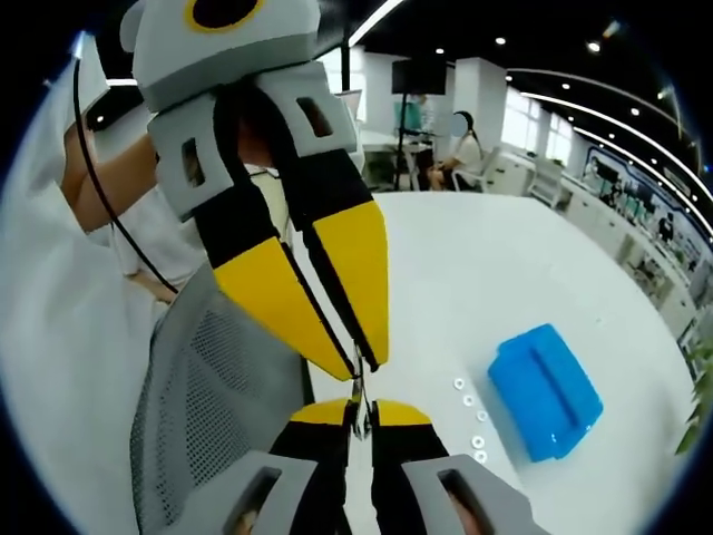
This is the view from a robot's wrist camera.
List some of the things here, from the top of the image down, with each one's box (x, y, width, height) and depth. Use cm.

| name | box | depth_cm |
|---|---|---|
| white chair | [453, 146, 48, 47] | 188.4 |
| white cabinet | [488, 158, 42, 38] | 257.2 |
| gray mesh chair | [130, 264, 181, 271] | 17.4 |

